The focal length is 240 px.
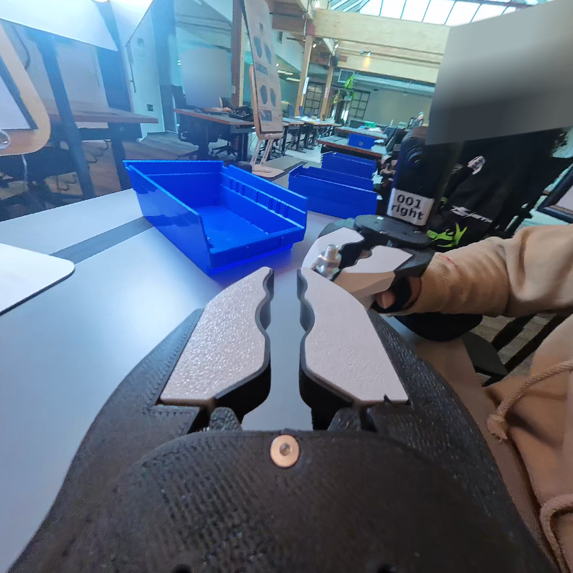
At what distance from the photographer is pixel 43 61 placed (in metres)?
0.449

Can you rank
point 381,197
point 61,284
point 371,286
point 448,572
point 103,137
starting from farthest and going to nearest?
point 103,137 > point 381,197 > point 61,284 > point 371,286 > point 448,572

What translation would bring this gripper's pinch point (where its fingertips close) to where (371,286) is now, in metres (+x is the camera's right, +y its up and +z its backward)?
(0.059, -0.009, -0.020)

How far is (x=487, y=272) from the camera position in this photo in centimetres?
33.4

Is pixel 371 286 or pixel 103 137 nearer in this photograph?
pixel 371 286

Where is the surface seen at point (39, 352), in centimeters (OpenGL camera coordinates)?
(-24.0, -6.4, -23.4)

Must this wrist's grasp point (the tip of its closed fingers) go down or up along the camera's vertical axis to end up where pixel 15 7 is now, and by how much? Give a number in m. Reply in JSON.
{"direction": "up", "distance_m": 0.409}

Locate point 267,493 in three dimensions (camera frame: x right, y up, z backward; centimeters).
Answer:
(-0.3, -3.8, -4.4)

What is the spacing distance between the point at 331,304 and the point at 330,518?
0.067 metres

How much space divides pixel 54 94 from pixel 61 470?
0.674 meters

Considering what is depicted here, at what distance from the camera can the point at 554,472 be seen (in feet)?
0.625

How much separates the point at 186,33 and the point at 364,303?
704.3 cm

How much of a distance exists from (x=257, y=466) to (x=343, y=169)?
1462 millimetres

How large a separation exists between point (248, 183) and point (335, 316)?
513 millimetres

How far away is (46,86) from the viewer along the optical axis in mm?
2834

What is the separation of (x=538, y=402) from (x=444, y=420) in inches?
11.20

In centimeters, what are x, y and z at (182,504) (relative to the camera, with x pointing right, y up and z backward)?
(-1.8, -3.9, -4.3)

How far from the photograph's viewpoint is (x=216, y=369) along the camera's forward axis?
0.071 meters

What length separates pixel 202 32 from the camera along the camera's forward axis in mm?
4859

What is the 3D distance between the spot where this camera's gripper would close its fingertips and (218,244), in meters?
0.340

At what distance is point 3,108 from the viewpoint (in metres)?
0.251

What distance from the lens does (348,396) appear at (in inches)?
2.54

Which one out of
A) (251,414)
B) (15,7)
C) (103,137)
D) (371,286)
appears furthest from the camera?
(103,137)

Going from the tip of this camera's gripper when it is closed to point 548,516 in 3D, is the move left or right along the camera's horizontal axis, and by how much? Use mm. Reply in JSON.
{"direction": "right", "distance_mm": 187}

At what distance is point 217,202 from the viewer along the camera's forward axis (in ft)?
2.011

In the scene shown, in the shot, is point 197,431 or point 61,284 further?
point 61,284

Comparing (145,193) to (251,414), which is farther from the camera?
(145,193)
